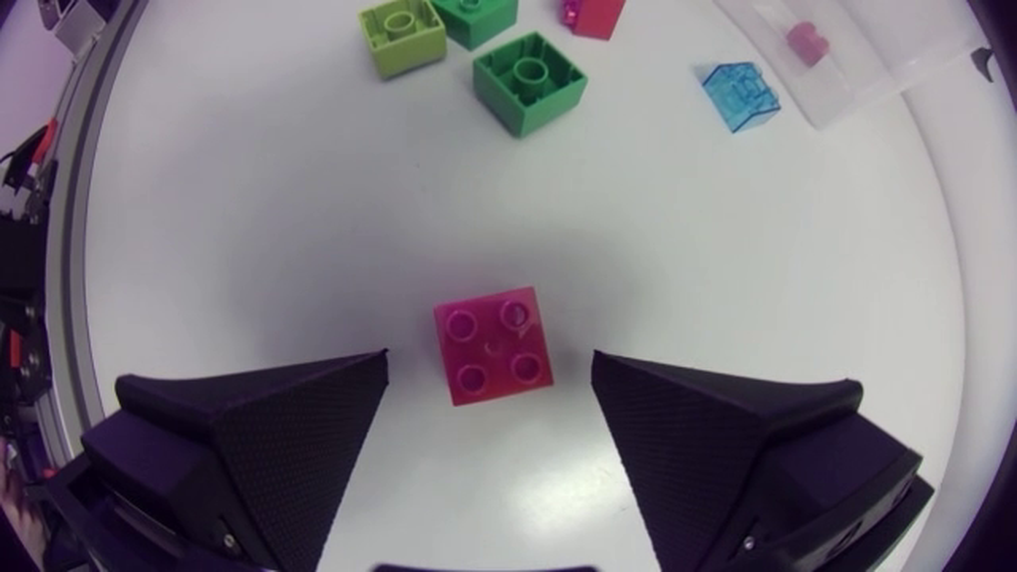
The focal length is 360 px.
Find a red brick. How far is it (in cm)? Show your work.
Pixel: (494, 345)
Edges: (441, 357), (543, 336)
Size in pixels = √((543 − 441)² + (357 − 336)²) = 104 px
True size ≈ 3.2 cm
Distance = focal length × true size / size in pixels = 360 × 3.2 / 104 = 11.1 cm
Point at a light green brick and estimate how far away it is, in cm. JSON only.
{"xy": [402, 34], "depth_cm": 12.7}
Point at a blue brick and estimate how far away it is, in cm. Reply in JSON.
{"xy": [742, 92], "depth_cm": 13.0}
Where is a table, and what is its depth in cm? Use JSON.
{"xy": [763, 253], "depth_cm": 13.6}
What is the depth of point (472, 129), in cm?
13.9
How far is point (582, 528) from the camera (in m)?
0.114
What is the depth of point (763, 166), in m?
0.145
